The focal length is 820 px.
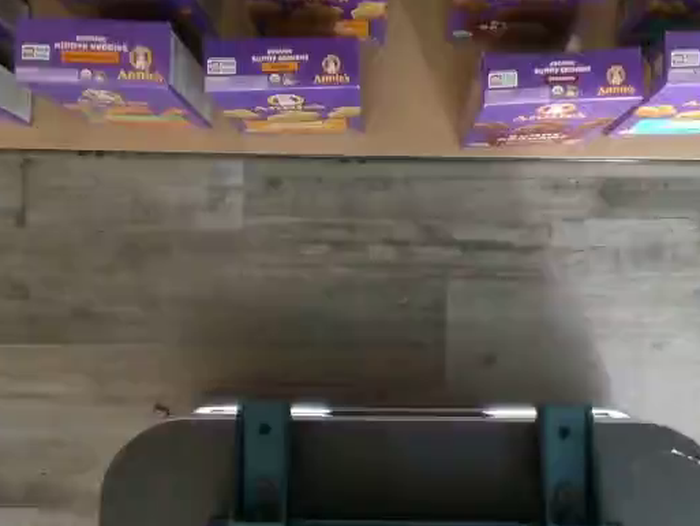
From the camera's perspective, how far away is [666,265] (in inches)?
38.73

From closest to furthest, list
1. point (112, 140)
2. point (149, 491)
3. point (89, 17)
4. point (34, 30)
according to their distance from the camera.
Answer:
point (149, 491) < point (34, 30) < point (89, 17) < point (112, 140)

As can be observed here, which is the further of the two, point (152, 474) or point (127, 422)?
point (127, 422)

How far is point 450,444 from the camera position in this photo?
2.168 ft

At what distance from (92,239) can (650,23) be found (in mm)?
676

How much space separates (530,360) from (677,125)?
312 mm

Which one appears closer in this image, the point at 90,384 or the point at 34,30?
the point at 34,30

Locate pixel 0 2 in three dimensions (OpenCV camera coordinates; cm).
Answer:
(-36.4, -27.1, 87.9)

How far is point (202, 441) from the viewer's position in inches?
25.86

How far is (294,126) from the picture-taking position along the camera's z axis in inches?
35.17

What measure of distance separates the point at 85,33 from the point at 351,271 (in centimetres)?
41.0

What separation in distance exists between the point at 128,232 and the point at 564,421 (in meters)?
0.599

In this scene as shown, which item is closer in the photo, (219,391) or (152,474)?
(152,474)

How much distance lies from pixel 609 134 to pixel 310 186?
1.149 ft

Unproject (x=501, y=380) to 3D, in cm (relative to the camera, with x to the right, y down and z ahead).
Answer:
(18.4, 14.2, 99.1)

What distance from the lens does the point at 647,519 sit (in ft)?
2.104

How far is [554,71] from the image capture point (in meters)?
0.723

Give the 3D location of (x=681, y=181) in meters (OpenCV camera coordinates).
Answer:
(0.393, -0.097, 0.984)

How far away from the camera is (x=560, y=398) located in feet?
3.240

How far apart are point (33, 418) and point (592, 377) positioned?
68.5 cm

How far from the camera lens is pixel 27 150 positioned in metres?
1.000

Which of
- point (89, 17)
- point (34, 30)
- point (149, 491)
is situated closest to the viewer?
point (149, 491)

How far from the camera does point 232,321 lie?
1007 millimetres
